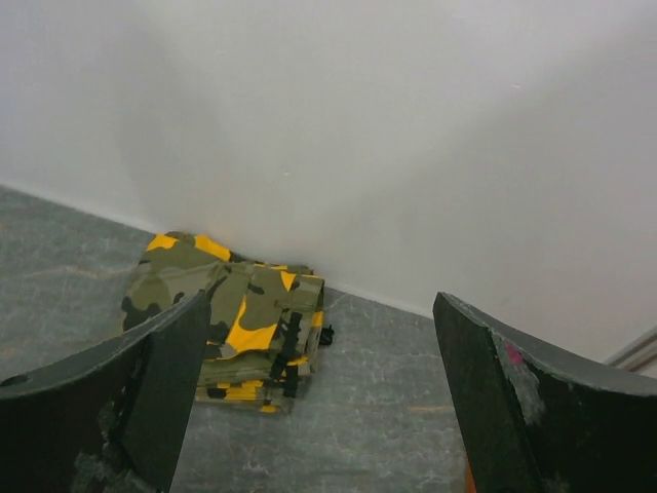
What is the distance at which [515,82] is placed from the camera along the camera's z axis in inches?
16.09

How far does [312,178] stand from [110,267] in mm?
369

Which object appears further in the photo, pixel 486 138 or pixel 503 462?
pixel 486 138

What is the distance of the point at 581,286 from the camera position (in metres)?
0.565

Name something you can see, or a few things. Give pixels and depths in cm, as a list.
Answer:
- cloth (231, 309): 58.7 cm

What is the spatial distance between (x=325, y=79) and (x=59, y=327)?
505 mm

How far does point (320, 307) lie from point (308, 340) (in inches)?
2.63

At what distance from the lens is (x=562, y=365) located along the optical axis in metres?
0.082

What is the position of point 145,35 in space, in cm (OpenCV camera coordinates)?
(-21.8, -25.5, 47.7)

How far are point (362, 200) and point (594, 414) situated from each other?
512 mm

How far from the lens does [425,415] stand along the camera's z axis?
56.7cm

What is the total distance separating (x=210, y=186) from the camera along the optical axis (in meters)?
0.621

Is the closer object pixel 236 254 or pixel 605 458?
pixel 605 458

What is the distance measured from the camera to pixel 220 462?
48.8 centimetres

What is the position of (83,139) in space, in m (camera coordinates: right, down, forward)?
(-0.379, -0.169, 0.620)

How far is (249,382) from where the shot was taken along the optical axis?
0.534 metres

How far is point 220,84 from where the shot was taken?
0.498 metres
